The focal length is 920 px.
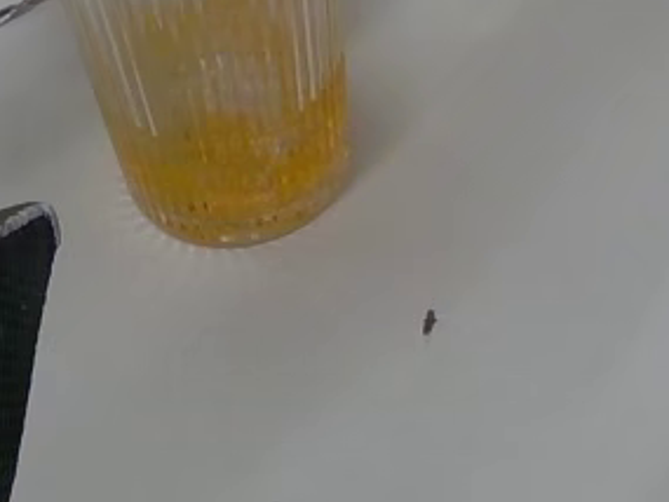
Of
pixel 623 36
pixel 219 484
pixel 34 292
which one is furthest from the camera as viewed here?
pixel 623 36

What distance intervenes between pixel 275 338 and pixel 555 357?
0.070 meters

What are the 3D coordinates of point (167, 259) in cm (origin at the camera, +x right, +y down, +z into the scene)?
(-4.7, 0.2, 25.9)

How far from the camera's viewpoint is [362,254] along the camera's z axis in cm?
25.7

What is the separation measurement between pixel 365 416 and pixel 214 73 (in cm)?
9.1

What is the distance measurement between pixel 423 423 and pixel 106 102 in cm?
11.5

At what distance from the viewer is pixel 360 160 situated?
276 mm

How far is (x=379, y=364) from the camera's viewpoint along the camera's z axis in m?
0.236

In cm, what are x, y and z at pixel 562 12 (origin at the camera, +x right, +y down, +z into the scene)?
(7.6, -8.0, 30.7)

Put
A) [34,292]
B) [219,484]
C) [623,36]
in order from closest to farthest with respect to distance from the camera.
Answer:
[34,292] → [219,484] → [623,36]

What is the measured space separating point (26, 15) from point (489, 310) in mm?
197

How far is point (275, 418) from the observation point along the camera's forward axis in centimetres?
22.9

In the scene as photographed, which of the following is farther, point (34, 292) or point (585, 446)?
point (585, 446)

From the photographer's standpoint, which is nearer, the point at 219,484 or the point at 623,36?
the point at 219,484

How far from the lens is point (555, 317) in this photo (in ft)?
0.791

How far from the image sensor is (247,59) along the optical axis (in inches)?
8.79

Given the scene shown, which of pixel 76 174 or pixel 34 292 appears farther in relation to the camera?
pixel 76 174

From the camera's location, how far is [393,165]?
0.274m

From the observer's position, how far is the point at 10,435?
0.287 ft

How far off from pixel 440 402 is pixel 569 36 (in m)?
0.138

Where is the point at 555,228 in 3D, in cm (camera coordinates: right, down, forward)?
(6.0, -0.6, 25.7)

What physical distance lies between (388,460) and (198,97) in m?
0.099

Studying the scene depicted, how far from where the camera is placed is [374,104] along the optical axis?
0.946 ft
